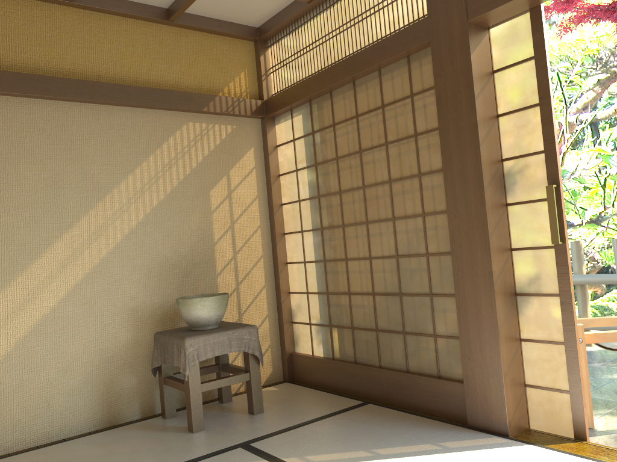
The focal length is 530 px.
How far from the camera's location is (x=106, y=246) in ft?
12.2

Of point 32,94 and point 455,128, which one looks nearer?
point 455,128

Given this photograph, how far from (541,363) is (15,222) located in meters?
3.24

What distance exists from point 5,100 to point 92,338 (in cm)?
165

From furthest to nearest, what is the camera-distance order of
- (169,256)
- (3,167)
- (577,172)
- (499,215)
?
(577,172)
(169,256)
(3,167)
(499,215)

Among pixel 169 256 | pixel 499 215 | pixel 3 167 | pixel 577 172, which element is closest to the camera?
pixel 499 215

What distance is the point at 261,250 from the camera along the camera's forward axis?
14.6ft

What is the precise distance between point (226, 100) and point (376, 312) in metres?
2.06

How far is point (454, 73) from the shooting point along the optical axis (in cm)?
296

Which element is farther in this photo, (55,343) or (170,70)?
(170,70)

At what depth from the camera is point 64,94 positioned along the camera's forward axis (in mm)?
3563

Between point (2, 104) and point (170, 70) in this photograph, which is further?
point (170, 70)

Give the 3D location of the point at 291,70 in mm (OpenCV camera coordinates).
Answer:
(-134, -1302, 4334)

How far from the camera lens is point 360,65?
3.57 metres

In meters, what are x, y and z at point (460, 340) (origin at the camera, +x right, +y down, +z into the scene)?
(0.86, 0.62, 3.02)

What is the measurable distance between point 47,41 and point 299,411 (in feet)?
9.84

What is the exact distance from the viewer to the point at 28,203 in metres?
3.44

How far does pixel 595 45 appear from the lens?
7.89 m

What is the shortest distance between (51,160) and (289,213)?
1.83 metres

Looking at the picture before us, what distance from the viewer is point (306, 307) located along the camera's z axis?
14.2 feet

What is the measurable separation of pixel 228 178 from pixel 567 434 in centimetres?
293

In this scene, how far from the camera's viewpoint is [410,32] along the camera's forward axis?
3210mm

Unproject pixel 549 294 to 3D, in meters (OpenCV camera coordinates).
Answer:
(1.26, 0.33, 2.80)
